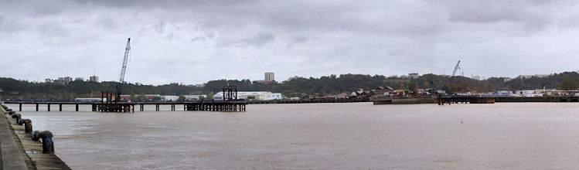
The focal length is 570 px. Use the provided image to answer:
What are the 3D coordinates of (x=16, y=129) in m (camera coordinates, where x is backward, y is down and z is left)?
(-33.22, 2.61, 16.04)

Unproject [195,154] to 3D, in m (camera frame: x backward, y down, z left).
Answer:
(-29.23, 3.62, 4.88)

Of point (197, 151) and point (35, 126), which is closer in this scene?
point (197, 151)

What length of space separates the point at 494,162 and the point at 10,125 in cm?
2765

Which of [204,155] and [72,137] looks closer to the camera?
[204,155]

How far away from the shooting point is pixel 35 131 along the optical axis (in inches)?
930

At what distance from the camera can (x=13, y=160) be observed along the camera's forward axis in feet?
53.7

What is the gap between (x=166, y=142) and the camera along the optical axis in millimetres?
36688

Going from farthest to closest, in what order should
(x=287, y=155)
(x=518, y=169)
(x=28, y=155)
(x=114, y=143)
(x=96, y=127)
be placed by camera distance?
(x=96, y=127) → (x=114, y=143) → (x=287, y=155) → (x=518, y=169) → (x=28, y=155)

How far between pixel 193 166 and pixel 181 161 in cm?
161

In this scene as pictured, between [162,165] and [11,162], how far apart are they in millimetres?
9131

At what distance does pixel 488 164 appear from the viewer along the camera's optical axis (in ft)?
81.7

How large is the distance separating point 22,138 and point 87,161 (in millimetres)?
3627

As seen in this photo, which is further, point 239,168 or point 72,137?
point 72,137

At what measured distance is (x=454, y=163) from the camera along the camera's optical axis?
2533 centimetres

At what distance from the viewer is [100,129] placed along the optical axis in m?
51.9

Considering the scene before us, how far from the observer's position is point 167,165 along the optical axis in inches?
971

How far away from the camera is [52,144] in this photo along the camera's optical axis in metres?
22.4

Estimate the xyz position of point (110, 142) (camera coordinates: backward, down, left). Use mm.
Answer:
(-36875, 3758, 11652)

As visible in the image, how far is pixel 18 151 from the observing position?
726 inches

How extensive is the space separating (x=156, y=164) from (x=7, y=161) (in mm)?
9260

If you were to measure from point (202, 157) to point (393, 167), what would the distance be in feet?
31.9

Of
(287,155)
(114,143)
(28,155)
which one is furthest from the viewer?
(114,143)
